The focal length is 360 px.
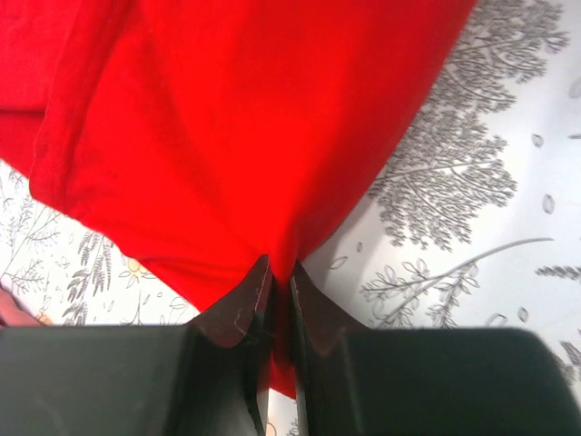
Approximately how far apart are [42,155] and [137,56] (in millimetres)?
87

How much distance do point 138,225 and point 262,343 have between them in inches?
4.70

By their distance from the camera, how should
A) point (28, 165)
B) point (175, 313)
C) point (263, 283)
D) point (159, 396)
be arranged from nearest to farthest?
point (159, 396) → point (263, 283) → point (175, 313) → point (28, 165)

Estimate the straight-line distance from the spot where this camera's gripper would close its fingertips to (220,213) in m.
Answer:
0.04

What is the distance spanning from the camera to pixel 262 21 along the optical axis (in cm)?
15.5

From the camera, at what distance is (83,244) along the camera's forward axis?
0.22 m

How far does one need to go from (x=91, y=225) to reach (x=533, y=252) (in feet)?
0.71

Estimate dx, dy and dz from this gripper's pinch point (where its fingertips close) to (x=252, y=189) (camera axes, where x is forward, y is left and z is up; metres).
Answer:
(0.010, 0.012, 0.032)

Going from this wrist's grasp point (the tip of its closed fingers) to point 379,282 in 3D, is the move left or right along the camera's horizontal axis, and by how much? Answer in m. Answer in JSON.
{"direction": "right", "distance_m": 0.039}

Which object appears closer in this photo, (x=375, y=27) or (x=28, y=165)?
(x=375, y=27)

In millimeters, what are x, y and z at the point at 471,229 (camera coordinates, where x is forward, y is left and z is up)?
(125, -66, -3)

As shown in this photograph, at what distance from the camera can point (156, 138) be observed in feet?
0.60

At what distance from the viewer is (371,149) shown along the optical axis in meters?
0.14

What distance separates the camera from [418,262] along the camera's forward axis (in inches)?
5.23

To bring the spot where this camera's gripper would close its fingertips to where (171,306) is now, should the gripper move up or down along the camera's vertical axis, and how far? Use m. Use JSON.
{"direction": "down", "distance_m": 0.027}

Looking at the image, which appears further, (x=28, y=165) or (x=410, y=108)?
(x=28, y=165)

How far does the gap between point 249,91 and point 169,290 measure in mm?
110

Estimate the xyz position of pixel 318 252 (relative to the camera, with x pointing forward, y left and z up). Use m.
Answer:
(0.151, -0.015, -0.013)

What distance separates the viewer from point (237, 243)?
0.16m

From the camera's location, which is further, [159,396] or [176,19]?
[176,19]

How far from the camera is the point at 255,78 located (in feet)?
0.52

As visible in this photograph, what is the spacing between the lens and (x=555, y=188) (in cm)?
11.4

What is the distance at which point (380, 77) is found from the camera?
133 mm

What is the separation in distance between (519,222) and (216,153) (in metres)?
0.13

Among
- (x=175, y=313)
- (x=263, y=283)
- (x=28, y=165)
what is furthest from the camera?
(x=28, y=165)

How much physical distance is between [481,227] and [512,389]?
0.11 meters

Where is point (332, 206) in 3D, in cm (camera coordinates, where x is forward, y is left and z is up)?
(14.2, -2.0, 0.6)
